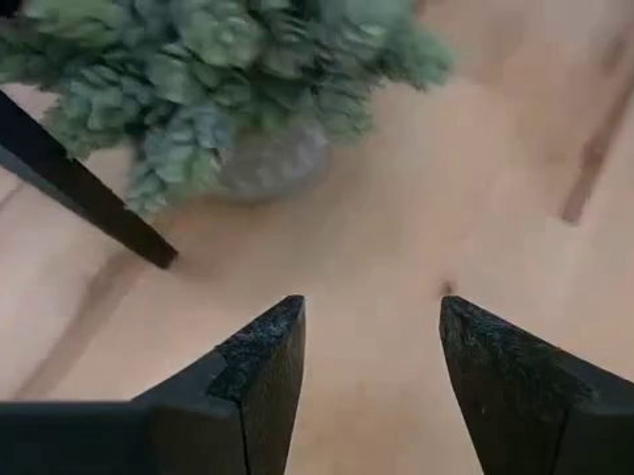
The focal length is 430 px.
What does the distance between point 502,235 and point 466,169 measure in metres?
0.04

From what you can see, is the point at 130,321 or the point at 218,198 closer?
the point at 130,321

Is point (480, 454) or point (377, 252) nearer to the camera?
point (480, 454)

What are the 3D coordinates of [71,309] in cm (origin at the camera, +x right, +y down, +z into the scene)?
(-11.4, 3.4, 20.4)

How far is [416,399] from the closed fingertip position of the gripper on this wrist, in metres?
0.08

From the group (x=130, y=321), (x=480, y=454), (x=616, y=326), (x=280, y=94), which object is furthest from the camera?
(x=130, y=321)

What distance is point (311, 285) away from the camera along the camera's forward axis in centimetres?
19.5

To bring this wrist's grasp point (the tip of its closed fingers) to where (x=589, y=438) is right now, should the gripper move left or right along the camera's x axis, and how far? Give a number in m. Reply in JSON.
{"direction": "right", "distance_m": 0.019}

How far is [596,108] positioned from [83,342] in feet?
0.91

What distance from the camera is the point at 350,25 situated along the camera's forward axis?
11.1 centimetres

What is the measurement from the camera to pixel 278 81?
0.12m

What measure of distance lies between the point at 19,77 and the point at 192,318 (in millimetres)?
116

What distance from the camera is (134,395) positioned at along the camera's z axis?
183 mm

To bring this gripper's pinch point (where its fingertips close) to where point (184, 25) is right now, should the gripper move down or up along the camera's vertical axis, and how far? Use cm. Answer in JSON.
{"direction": "up", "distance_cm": 6.9}

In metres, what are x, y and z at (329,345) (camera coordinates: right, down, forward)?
(0.006, 0.046, 0.183)

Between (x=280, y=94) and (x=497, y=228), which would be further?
(x=497, y=228)

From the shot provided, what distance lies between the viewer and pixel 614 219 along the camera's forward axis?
192 mm

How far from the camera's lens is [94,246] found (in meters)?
0.22

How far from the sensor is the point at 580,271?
18.4 centimetres

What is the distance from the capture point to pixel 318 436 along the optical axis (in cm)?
16.9

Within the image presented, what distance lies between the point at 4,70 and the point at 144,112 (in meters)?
0.03

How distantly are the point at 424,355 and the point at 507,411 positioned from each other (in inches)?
4.25

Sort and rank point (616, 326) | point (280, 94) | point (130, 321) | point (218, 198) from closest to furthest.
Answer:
point (280, 94), point (616, 326), point (130, 321), point (218, 198)

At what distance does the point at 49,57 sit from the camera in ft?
0.35

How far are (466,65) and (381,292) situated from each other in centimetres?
14.3

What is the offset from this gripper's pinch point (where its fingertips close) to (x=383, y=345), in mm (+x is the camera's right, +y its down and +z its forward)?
(13, 26, 72)

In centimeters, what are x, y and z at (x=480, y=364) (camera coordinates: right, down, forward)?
(3.2, 2.5, 8.1)
